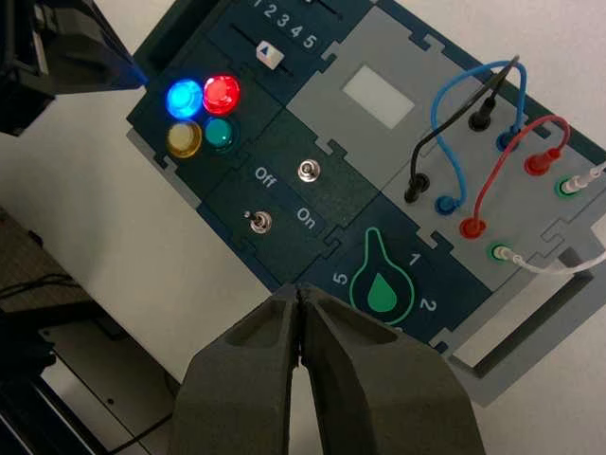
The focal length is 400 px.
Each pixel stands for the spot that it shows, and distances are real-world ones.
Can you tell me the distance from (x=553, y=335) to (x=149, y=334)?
36.6 cm

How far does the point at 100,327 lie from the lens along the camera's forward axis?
0.648 meters

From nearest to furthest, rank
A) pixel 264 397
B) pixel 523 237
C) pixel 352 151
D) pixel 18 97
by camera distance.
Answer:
pixel 264 397 < pixel 18 97 < pixel 523 237 < pixel 352 151

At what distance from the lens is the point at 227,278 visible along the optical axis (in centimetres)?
40.5

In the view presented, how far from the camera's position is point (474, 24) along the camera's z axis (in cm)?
36.7

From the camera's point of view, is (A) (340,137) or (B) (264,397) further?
(A) (340,137)

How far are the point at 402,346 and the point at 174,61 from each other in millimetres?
328

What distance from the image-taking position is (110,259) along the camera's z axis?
44.3cm

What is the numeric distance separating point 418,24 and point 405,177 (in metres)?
0.111

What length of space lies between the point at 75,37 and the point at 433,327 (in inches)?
11.07

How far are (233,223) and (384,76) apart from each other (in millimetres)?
157

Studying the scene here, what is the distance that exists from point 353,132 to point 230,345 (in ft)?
0.779

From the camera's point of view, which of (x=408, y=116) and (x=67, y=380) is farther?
(x=67, y=380)

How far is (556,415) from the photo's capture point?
0.330 metres

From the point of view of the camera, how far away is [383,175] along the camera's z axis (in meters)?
0.291

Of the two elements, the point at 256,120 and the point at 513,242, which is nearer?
the point at 513,242

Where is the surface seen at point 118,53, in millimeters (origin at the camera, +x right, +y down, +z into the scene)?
(-119, -112, 250)

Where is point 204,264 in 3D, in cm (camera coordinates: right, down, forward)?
(-10.2, 3.9, 41.2)

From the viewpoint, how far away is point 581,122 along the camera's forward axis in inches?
13.47

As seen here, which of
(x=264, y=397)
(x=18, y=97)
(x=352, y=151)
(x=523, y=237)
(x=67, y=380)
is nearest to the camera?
(x=264, y=397)

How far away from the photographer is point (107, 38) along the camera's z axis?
0.240 meters

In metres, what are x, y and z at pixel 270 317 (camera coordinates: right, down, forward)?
(-0.009, 0.024, 0.106)

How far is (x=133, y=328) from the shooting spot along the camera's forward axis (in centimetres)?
43.1
